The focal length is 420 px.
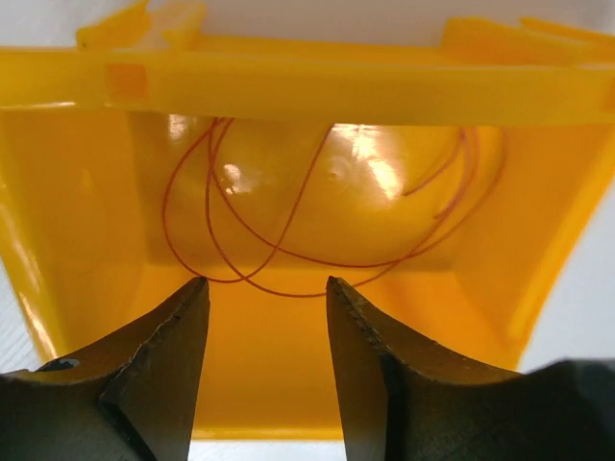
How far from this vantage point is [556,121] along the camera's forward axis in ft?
0.270

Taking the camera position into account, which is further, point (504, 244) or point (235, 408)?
point (504, 244)

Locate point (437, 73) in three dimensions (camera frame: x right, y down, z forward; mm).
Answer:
(22, -27, 75)

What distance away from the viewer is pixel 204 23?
13.6 centimetres

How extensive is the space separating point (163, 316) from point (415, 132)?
115 millimetres

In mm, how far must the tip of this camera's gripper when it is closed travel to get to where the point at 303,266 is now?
45

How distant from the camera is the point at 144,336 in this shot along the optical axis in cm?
8.6

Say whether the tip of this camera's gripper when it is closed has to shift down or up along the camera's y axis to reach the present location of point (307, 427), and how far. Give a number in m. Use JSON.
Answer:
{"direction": "down", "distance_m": 0.047}

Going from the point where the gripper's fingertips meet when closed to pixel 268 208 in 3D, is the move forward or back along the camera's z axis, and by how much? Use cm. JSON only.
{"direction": "forward", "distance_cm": 2.6}

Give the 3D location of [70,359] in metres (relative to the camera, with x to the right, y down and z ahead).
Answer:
(-0.044, 0.024, 0.073)

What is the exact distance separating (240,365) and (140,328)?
71 mm

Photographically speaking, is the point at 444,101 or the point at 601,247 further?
the point at 601,247

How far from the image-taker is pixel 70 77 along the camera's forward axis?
6.8 cm

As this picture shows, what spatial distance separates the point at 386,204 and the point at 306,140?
4.5 centimetres

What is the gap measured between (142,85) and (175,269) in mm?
128

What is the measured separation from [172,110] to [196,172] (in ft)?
0.302

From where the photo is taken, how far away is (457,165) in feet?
0.565

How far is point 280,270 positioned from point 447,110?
0.126 metres

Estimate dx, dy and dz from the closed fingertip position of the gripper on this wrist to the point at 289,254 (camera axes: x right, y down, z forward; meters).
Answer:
(0.005, -0.009, 0.040)

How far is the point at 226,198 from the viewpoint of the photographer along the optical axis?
0.559ft

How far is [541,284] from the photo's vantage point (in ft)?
0.503

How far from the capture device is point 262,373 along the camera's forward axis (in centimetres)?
15.5

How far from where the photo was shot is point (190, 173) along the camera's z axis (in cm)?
16.3

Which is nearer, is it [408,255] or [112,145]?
[112,145]

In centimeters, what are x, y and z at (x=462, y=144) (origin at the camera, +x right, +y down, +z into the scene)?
(6.0, -3.3, 16.7)

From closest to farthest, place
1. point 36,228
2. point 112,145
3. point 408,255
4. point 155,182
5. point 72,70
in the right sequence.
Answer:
point 72,70, point 36,228, point 112,145, point 155,182, point 408,255

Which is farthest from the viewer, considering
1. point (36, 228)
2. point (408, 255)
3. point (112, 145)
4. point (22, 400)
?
point (408, 255)
